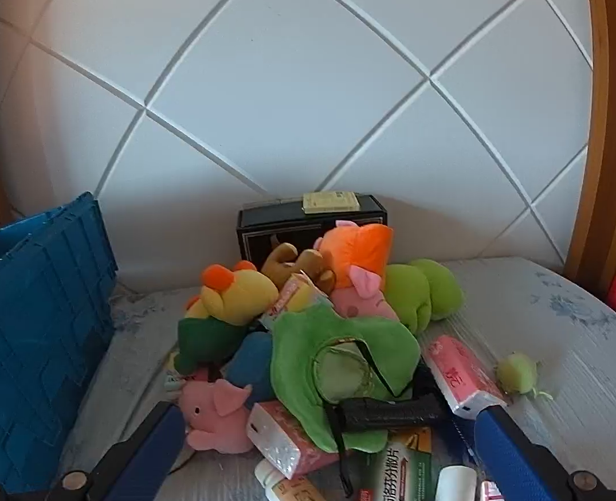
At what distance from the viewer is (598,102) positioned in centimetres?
61.2

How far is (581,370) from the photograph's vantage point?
1.493 ft

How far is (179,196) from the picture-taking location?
0.758 metres

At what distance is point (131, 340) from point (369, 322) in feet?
1.651

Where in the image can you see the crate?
[1, 330]

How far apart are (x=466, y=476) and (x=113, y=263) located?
71.0cm

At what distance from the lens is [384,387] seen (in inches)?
16.43

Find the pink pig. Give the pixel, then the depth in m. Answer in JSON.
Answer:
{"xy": [219, 416], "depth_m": 0.387}

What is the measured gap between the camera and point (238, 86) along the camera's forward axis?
2.184 ft

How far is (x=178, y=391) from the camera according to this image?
0.485 m

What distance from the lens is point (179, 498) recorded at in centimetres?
34.8

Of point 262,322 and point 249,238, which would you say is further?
point 249,238

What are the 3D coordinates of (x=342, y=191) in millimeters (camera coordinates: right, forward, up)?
(76, 776, 133)

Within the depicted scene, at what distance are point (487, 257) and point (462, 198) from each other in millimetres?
189

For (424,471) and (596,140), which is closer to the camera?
(424,471)

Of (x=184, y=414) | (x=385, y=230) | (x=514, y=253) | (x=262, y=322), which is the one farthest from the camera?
(x=514, y=253)

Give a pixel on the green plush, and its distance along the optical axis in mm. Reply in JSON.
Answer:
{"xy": [345, 353], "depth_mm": 431}

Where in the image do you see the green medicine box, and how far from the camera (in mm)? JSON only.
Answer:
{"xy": [396, 479], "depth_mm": 340}

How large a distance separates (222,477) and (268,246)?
0.406m

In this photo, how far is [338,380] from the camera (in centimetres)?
41.0

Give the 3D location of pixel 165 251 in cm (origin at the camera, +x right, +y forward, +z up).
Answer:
(-34.5, 81.1, 0.6)
